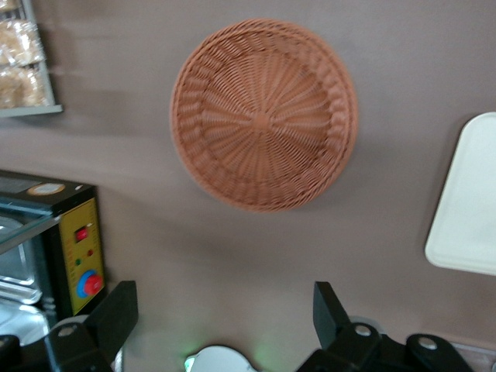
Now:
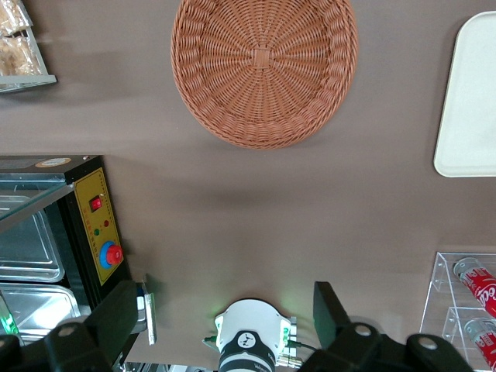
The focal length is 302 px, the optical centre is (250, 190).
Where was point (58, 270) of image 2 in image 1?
[35, 292]
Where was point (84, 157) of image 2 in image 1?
[77, 187]
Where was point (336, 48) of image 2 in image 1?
[336, 125]
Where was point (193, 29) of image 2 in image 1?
[196, 86]
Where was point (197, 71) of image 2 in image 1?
[195, 124]
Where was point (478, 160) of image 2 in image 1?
[472, 254]
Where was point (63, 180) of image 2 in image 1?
[50, 212]
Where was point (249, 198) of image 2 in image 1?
[233, 250]
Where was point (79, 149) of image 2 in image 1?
[74, 176]
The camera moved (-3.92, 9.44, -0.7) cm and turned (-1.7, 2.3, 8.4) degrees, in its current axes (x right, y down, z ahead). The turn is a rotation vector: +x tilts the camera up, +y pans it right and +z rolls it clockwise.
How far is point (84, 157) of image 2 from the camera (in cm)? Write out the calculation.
In image 1: (77, 187)
Lens distortion: small
Without the rotation = (77, 187) rotated by (1.7, -2.3, -8.4) degrees = (61, 205)
Parallax in y = 205 - 157 = 48 px
Pixels from centre = 205 - 190 = 15 px
Depth = (focal length * move down - pixels from centre * move ahead) / parallax = (302 * 9.44 - 15 * (-0.7)) / 48 = (2850.88 - (-10.5)) / 48 = 2861.38 / 48 = 59.6 cm
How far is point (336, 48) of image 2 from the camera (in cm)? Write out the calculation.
In image 1: (336, 125)
Lens distortion: small
Without the rotation = (336, 125) rotated by (1.7, -2.3, -8.4) degrees = (313, 105)
Parallax in y = 105 - 48 = 57 px
Pixels from centre = 105 - 190 = -85 px
Depth = (focal length * move down - pixels from centre * move ahead) / parallax = (302 * 9.44 - (-85) * (-0.7)) / 57 = (2850.88 - 59.5) / 57 = 2791.38 / 57 = 49.0 cm
